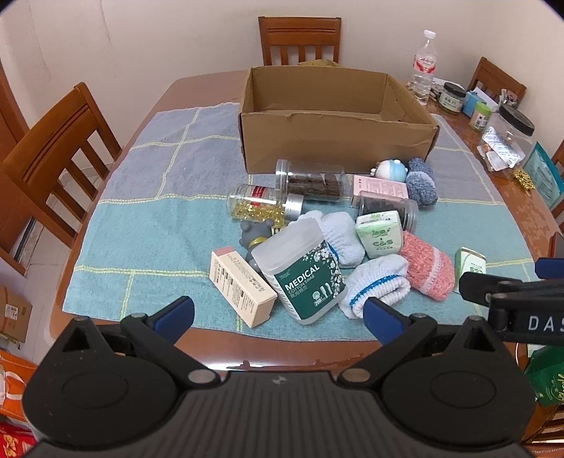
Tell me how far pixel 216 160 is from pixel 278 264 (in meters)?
0.254

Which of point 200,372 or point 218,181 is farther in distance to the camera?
point 218,181

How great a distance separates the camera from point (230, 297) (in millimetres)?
251

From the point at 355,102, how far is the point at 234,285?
17.82 inches

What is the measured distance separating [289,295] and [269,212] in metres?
0.114

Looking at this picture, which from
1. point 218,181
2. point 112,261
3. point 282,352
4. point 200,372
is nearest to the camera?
point 200,372

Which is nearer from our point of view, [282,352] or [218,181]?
[282,352]

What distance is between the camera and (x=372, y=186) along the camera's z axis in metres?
0.330

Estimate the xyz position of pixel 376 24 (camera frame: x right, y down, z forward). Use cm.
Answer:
(47.4, -103.4, 89.2)

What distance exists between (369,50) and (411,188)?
1149 millimetres

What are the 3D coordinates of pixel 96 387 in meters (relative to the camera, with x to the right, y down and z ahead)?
(-0.045, 0.037, 0.044)

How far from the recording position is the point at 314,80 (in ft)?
1.440

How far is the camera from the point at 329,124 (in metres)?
0.307

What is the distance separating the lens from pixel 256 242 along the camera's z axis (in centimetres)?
27.0

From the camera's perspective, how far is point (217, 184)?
369 millimetres

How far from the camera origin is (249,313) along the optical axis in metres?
0.233

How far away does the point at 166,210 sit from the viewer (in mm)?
342

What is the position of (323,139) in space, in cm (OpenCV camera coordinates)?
(5.8, -13.0, 32.9)

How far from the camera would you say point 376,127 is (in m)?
0.308

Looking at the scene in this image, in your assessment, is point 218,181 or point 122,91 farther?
point 122,91

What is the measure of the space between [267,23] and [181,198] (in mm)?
1019

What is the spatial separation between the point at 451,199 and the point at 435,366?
0.395m

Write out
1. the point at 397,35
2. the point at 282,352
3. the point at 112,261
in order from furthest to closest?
1. the point at 397,35
2. the point at 112,261
3. the point at 282,352
